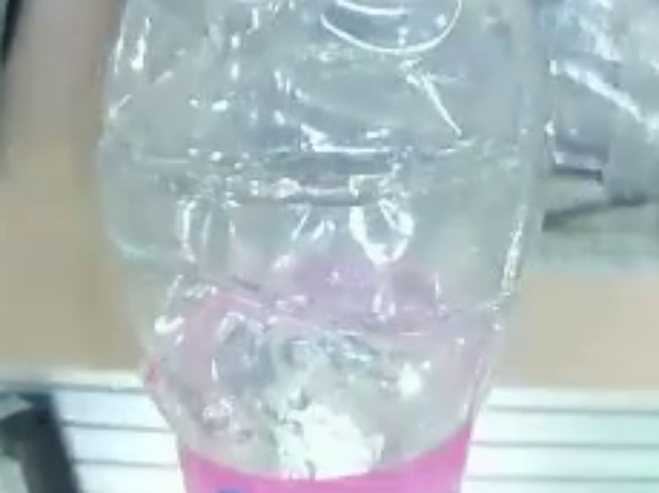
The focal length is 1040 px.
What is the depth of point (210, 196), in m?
0.09
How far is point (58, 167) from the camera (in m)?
0.53
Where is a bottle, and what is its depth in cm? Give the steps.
Location: (325, 141)
Edge pixels: (136, 319), (505, 319)
Apparent size = 505 - 136 = 369 px
Physical size ~ 3.4 cm
Depth = focal length * physical size / apparent size = 1040 * 3.4 / 369 = 9.6 cm
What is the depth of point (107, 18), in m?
0.51
